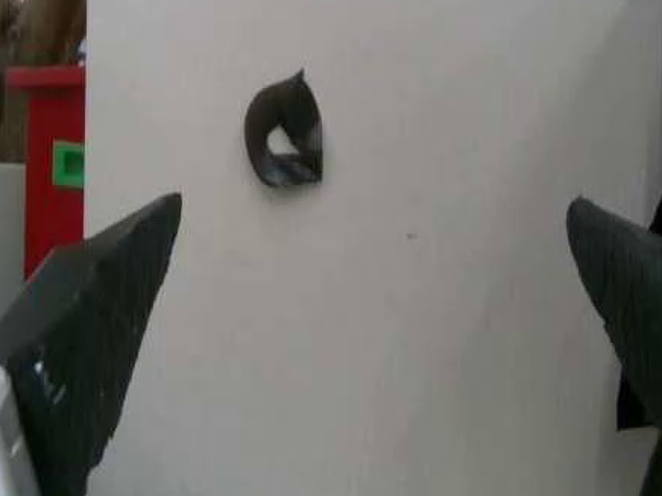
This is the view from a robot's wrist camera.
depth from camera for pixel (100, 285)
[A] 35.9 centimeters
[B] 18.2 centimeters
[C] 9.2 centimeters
[C] 9.2 centimeters
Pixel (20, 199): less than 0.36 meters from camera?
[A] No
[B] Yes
[A] No
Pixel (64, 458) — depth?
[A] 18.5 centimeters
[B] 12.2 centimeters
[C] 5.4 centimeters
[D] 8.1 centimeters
[D] 8.1 centimeters
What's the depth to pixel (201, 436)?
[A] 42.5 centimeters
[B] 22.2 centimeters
[A] 42.5 centimeters
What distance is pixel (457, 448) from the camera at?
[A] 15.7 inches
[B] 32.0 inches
[A] 15.7 inches
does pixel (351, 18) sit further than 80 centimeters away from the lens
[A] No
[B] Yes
[A] No
